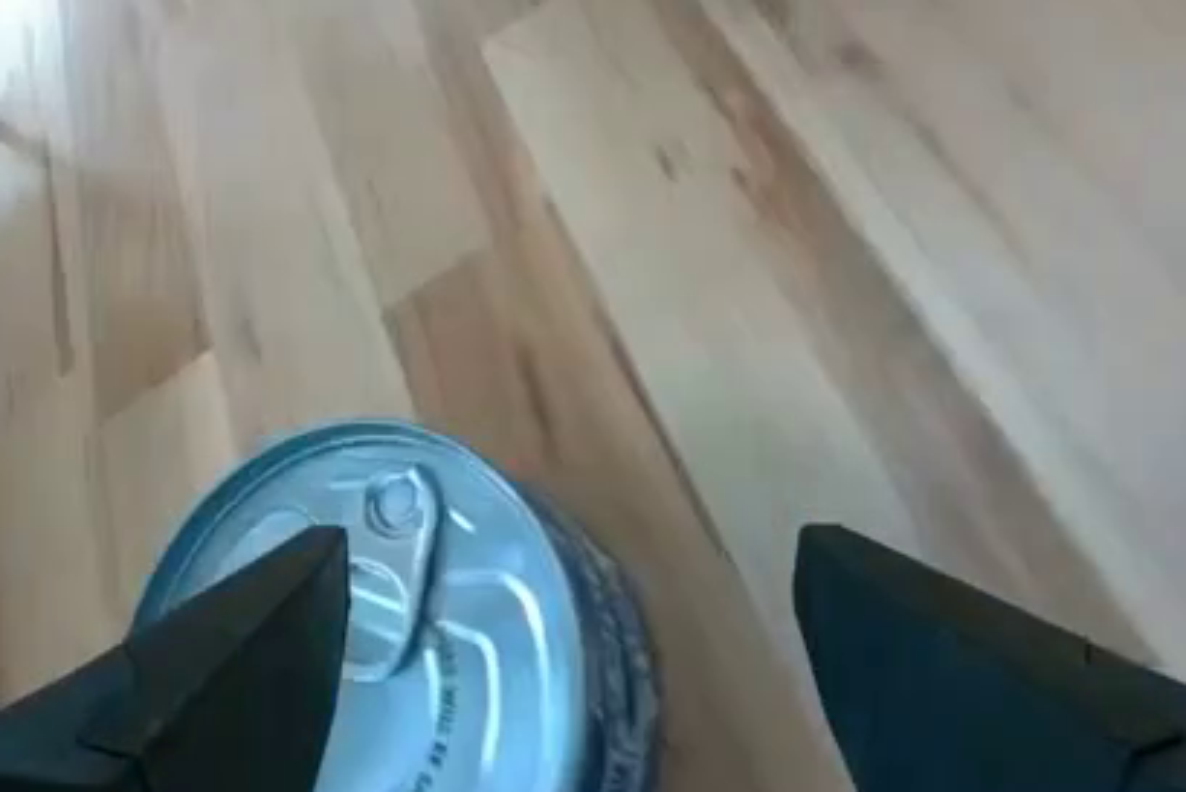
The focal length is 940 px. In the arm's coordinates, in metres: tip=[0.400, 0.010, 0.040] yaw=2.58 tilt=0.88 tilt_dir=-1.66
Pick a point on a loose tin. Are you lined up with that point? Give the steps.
Loose tin: pixel (436, 677)
Spot straight below the gripper: (710, 634)
Gap right in the picture ≈ -0.026 m
Gap up in the picture ≈ -0.009 m
Picture right, in the arm's axes = (cos(yaw), sin(yaw)) = (cos(2.58), sin(2.58)) = (-0.846, 0.533)
Picture up, in the arm's axes = (-sin(yaw), cos(yaw)) = (-0.533, -0.846)
Move = gap right × picture right + gap up × picture up = -0.026 × (-0.846, 0.533) + (-0.009) × (-0.533, -0.846) = (0.027, -0.006) m
Goal = tip + move = (0.400, 0.010) + (0.027, -0.006) = (0.427, 0.004) m
Distance to move = √(0.027² + (-0.006)²) = 0.028 m
Lined up (within 0.02 m)? 0.028 ≥ 0.02, so no
